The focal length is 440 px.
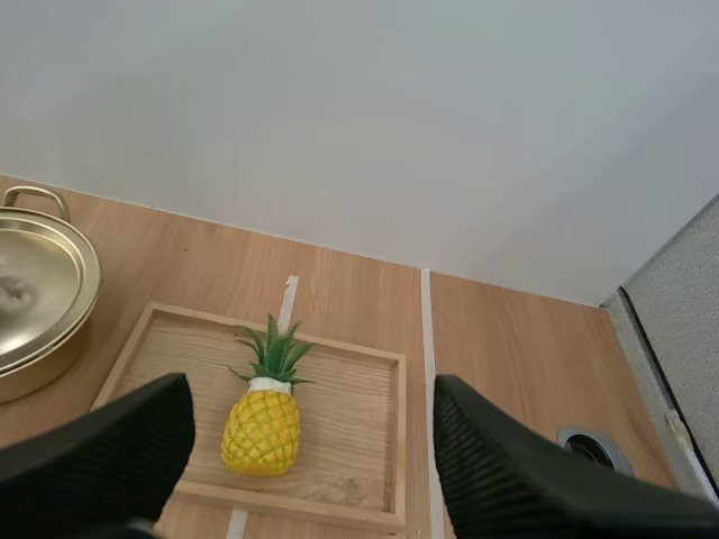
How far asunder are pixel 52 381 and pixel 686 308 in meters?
0.644

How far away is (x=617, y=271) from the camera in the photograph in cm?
55.3

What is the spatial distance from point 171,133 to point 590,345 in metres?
0.555

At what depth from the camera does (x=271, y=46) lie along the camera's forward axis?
1.242 feet

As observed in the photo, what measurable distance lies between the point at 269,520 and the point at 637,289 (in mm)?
512

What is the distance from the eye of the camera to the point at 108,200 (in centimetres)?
52.0

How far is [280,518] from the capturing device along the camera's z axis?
1.132ft

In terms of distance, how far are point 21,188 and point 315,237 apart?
295 mm

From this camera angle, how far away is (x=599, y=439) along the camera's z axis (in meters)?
0.459

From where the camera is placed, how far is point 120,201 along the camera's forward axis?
0.523 metres

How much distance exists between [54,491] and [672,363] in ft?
1.936

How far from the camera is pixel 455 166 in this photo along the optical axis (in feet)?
1.495

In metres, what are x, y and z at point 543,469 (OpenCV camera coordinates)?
(0.028, 0.030, 0.066)

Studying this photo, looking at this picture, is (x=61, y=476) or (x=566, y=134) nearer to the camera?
(x=61, y=476)

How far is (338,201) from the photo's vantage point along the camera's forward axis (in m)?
0.501

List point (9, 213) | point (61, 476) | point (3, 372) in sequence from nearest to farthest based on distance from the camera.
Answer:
point (61, 476)
point (3, 372)
point (9, 213)

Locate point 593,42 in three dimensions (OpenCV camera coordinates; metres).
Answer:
(0.192, -0.193, 0.357)

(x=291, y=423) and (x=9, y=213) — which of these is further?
(x=9, y=213)

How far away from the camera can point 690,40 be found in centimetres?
35.2

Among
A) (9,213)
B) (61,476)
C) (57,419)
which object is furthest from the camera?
(9,213)

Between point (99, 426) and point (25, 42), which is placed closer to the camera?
point (99, 426)

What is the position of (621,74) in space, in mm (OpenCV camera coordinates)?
(226, -174, 375)

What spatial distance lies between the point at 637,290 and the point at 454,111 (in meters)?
0.352
